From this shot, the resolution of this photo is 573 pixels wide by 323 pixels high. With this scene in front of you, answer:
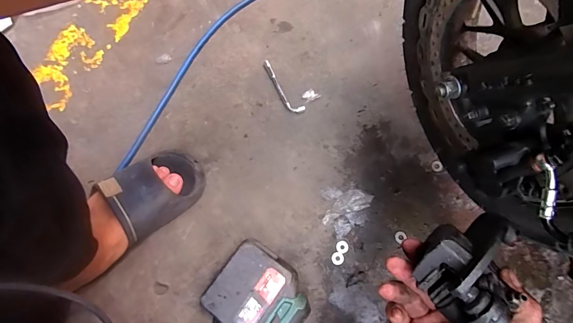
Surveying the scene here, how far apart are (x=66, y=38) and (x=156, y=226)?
0.42 meters

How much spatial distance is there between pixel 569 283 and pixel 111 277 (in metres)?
0.70

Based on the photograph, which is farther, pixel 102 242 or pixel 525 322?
pixel 102 242

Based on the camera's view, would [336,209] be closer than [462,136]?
No

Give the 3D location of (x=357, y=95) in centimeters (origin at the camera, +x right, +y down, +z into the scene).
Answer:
(12.7, -11.9, 60.0)

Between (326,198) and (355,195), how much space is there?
0.05 meters

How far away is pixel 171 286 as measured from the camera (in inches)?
20.60

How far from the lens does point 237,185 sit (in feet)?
1.86

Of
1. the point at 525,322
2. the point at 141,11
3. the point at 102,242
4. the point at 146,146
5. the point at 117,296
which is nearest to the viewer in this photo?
the point at 525,322

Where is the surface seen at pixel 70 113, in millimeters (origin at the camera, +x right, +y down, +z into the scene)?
(-391, -86, 603)

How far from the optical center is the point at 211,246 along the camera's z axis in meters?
0.54

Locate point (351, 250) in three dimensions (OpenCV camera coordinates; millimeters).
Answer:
(103, 141, 530)

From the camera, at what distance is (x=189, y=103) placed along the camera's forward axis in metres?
0.61

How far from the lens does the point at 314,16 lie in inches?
25.35

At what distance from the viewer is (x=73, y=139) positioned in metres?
0.59

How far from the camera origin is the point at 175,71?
2.026 feet

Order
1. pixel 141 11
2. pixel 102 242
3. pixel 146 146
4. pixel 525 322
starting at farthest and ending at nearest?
pixel 141 11 → pixel 146 146 → pixel 102 242 → pixel 525 322

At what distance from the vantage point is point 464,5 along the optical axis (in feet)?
1.32

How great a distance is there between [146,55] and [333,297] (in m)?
0.54

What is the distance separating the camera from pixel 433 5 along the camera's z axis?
381 millimetres

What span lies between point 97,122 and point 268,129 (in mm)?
308

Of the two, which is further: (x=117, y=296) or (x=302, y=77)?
(x=302, y=77)

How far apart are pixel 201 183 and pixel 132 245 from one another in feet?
0.48
